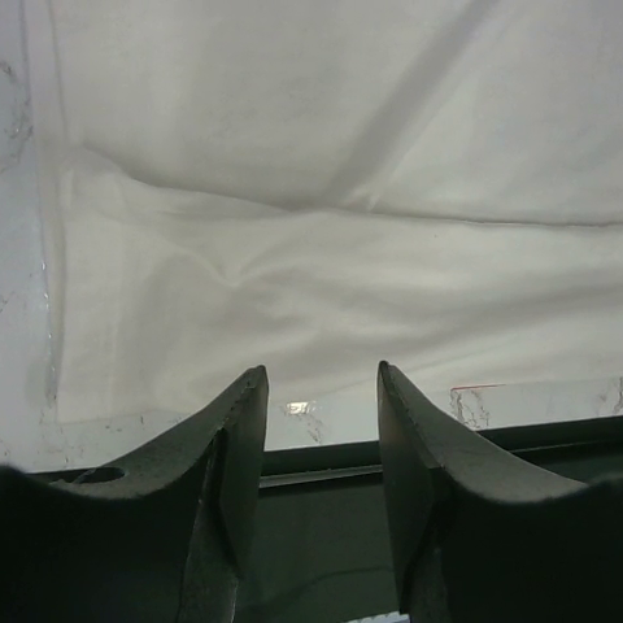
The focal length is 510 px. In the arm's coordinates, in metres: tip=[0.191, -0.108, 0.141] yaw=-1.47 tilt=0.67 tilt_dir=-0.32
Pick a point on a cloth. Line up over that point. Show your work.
Cloth: at (316, 191)
Going straight down, the gripper lands at: (244, 282)
Gap right in the picture ≈ 0.039 m
Gap up in the picture ≈ 0.047 m
Picture right, in the arm's axes = (cos(yaw), sin(yaw)) = (cos(-1.47), sin(-1.47)) = (0.101, -0.995)
Picture up, in the arm's axes = (-sin(yaw), cos(yaw)) = (0.995, 0.101)
Move = gap right * picture right + gap up * picture up = 0.039 * (0.101, -0.995) + 0.047 * (0.995, 0.101) = (0.051, -0.034) m
New position = tip + move = (0.191, -0.108) + (0.051, -0.034) = (0.242, -0.142) m
Distance to move = sqrt(0.051^2 + (-0.034)^2) = 0.061 m
Already lined up (within 0.02 m)? 0.061 >= 0.02, so no
